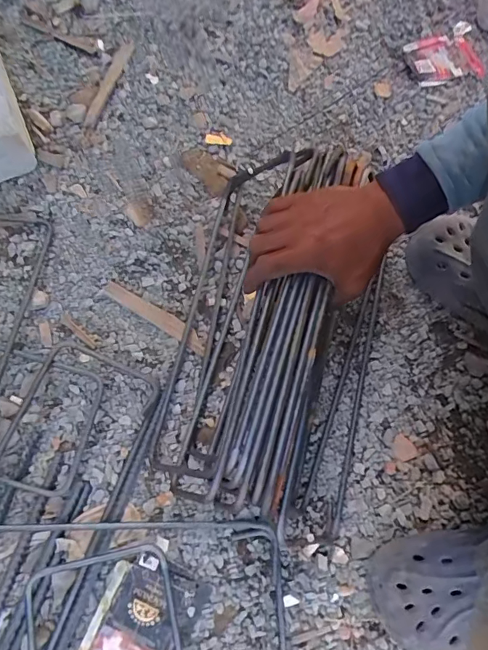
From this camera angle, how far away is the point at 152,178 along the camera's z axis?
0.617 metres

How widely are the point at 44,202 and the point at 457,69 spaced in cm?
63.4

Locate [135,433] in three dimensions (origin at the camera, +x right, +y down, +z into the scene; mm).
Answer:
(-117, 117, 492)

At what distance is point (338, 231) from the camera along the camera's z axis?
40.2 centimetres

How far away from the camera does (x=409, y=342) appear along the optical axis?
0.546m

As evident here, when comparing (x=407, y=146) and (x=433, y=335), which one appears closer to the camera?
(x=433, y=335)

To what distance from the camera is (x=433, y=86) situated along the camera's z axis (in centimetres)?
68.6

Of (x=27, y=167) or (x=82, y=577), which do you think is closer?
(x=82, y=577)

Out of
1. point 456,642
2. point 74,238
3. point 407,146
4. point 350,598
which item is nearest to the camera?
point 456,642

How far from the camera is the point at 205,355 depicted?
528 millimetres

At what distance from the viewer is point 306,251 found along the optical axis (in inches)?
15.81

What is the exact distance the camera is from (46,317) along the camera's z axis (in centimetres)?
53.7

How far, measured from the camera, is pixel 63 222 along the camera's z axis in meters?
0.588

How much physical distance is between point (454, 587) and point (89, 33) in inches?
34.73

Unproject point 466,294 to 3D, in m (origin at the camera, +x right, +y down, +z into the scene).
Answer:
(0.255, -0.035, 0.527)

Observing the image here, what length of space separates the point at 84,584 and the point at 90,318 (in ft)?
0.915

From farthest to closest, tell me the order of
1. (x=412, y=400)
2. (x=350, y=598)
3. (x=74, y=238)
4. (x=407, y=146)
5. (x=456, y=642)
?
(x=407, y=146) > (x=74, y=238) > (x=412, y=400) > (x=350, y=598) > (x=456, y=642)

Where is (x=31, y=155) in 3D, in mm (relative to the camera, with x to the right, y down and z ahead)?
(-274, -219, 590)

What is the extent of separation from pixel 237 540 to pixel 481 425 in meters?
0.298

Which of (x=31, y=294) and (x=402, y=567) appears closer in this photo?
(x=402, y=567)

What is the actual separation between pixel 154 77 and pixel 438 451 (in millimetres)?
638

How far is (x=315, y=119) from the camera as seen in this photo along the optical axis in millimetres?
650

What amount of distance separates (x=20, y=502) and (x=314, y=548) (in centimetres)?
30.7
